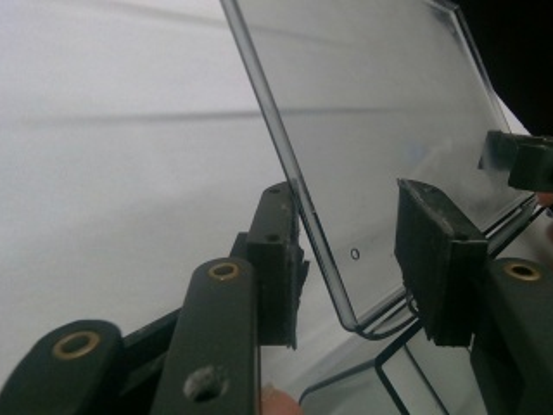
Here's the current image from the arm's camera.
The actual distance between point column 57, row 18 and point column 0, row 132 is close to sixty-four millimetres.
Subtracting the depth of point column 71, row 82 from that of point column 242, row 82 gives fifty-two millimetres.
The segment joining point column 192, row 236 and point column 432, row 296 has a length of eighty-two millimetres.
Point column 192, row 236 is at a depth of one hundred thirty-one millimetres.
